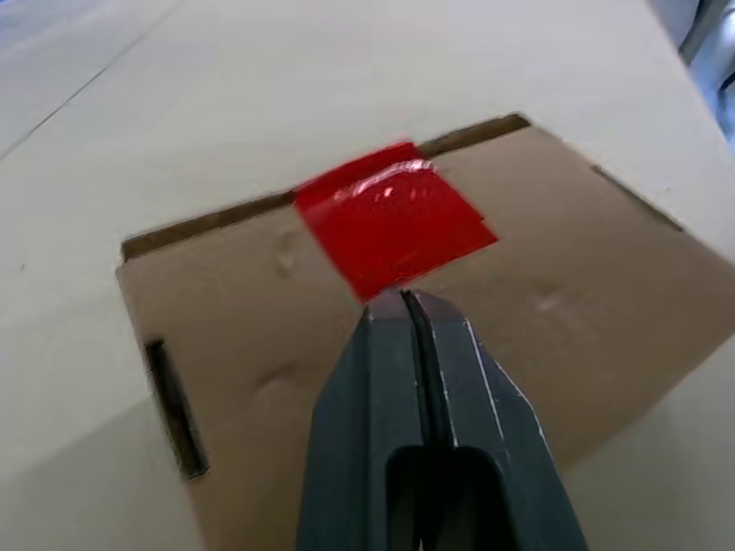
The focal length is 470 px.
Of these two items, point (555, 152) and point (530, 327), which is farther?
point (555, 152)

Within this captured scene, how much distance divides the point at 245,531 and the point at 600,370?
79 millimetres

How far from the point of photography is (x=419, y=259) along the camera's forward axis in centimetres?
12.3

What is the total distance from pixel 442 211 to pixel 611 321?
2.05 inches

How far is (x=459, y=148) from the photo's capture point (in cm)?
15.6

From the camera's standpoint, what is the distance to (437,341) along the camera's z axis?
7.1 centimetres

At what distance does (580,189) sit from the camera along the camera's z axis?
0.142 m

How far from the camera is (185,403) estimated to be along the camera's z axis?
0.314 feet

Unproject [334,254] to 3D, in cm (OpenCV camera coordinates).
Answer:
(-0.8, -0.5, 12.2)

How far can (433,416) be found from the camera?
0.203ft

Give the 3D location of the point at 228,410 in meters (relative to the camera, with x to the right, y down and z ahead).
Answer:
(-0.027, 0.027, 0.093)

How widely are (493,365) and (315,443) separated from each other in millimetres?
27

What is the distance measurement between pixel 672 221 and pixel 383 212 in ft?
0.273

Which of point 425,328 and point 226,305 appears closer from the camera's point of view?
point 425,328

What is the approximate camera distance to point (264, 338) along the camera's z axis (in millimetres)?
105

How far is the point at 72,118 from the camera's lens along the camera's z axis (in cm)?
26.0

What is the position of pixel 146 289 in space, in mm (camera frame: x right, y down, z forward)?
(-53, 3, 114)

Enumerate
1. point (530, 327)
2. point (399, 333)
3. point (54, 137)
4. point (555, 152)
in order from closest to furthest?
point (399, 333)
point (530, 327)
point (555, 152)
point (54, 137)

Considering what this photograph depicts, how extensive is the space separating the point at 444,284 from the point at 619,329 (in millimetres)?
42

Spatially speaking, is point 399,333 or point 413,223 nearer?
point 399,333

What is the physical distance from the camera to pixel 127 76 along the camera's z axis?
0.950 ft

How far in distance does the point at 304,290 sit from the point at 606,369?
0.071 meters

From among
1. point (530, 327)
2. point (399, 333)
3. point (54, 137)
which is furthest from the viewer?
point (54, 137)
